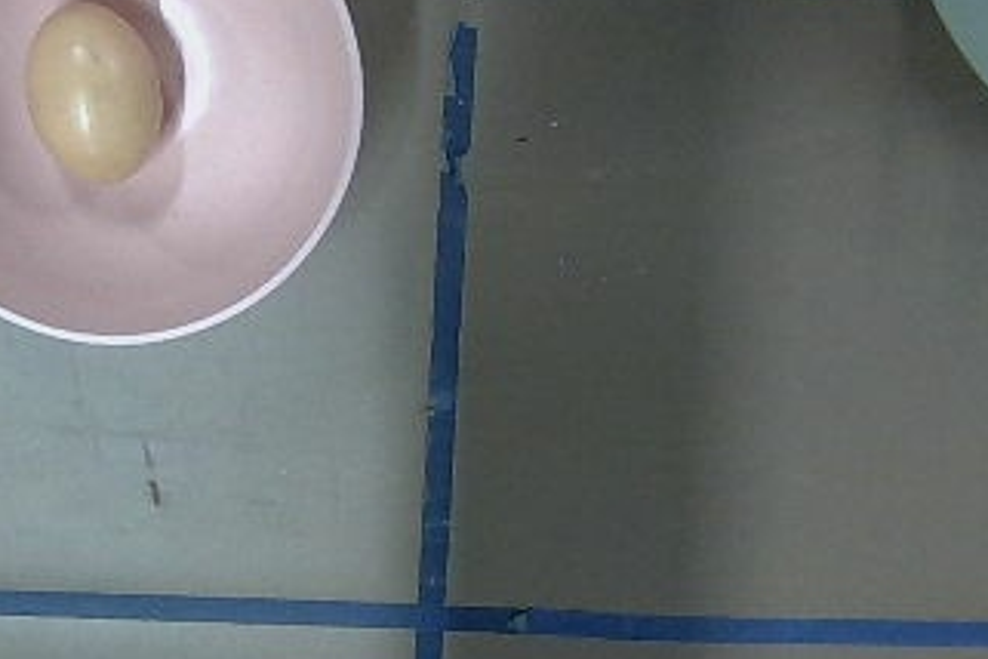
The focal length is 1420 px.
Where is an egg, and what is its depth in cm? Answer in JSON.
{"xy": [87, 72], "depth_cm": 44.5}
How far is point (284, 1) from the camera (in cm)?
44.7
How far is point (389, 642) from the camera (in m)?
0.522
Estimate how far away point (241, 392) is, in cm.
50.5
